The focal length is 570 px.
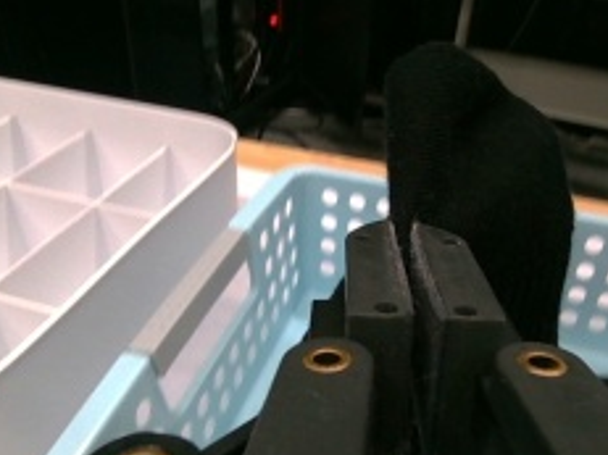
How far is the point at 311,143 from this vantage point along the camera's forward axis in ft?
6.268

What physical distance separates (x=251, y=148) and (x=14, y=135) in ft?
0.623

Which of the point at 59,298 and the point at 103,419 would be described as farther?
the point at 59,298

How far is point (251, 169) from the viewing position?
1.624ft

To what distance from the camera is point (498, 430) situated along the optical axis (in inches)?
2.75

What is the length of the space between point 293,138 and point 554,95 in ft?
2.728

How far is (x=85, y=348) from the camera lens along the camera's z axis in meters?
0.244

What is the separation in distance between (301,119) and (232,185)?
1.757m

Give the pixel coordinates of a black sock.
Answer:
[480,185]

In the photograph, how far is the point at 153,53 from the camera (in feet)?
5.046

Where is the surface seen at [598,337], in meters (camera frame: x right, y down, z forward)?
(0.156, 0.058, 0.287)

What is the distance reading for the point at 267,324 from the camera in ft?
0.951

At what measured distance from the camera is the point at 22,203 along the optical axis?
0.344 metres

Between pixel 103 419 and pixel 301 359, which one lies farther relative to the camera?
pixel 103 419

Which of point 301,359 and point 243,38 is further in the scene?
point 243,38

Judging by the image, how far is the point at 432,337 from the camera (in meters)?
0.079

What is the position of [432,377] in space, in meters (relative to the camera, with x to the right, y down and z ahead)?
(0.018, 0.021, 0.079)

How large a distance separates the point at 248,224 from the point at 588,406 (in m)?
0.210
